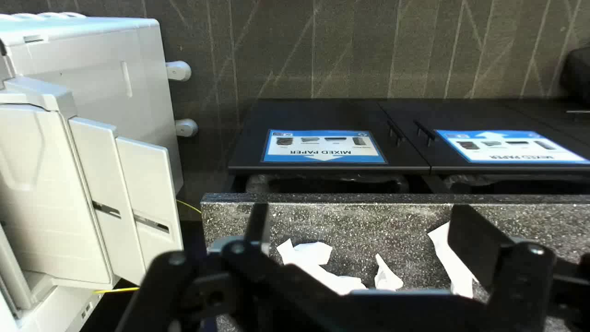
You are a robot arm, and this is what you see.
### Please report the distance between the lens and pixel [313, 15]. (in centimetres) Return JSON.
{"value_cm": 122.6}

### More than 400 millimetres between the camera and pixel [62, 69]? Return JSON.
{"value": true}

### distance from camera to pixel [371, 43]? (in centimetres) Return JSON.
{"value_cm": 125.7}

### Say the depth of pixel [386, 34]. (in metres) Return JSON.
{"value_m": 1.242}

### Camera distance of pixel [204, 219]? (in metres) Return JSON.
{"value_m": 0.600}

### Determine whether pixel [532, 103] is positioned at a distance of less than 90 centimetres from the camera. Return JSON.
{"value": false}

